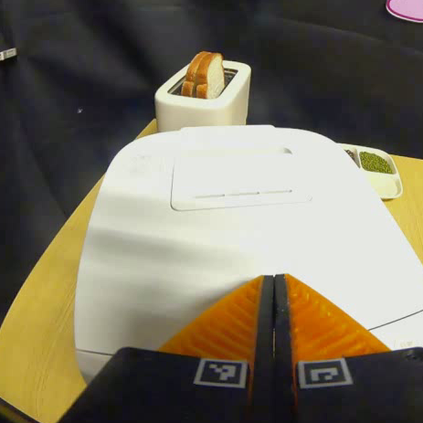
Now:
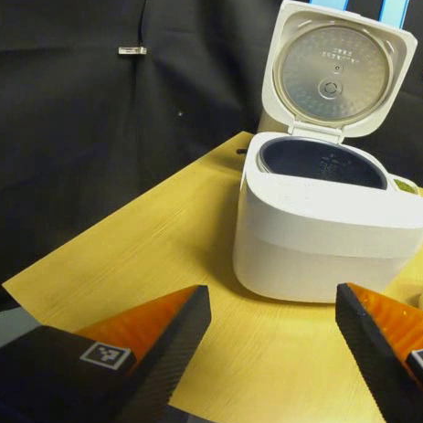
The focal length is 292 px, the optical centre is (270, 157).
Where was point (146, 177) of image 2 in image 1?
[69, 193]
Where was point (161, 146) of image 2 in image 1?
[70, 155]
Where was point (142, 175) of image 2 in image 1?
[63, 192]
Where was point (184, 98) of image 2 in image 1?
[75, 92]
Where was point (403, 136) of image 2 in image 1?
[364, 89]
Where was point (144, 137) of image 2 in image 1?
[49, 150]
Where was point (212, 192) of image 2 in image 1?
hidden
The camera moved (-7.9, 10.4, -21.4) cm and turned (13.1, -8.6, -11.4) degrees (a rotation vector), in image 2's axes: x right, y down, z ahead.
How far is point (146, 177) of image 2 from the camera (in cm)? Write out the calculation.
Match in image 1: (69, 193)
Lens distortion: too large to triangulate
Depth by eye: about 100.2 cm
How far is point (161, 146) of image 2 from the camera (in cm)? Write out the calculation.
Match in image 1: (70, 155)
Lens distortion: too large to triangulate
Depth by eye: about 98.6 cm
